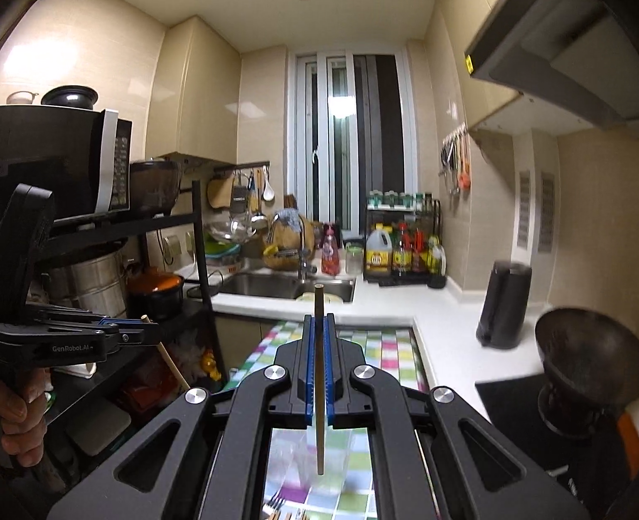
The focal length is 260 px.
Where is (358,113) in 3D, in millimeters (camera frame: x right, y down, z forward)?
(240, -888, 1359)

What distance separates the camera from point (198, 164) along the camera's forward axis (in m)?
1.315

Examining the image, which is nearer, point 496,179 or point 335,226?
point 496,179

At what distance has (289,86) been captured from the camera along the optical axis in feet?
4.412

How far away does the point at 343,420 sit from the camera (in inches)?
2.61

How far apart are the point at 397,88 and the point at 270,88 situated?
792 millimetres

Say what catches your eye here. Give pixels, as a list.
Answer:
- fork [273,506]

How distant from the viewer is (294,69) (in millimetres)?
1346

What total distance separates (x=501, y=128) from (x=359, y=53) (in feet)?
3.583

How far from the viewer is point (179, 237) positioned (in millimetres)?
1271

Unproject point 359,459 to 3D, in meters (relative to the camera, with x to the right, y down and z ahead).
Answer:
(0.076, 0.375, 0.369)

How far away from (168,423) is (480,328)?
32.30 inches

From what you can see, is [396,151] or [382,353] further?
[396,151]

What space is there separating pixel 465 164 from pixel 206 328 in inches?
50.63

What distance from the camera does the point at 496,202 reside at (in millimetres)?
811

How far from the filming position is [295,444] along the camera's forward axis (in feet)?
1.323

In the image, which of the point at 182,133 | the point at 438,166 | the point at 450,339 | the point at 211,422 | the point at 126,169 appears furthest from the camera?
the point at 438,166

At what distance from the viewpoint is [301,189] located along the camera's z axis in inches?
61.21
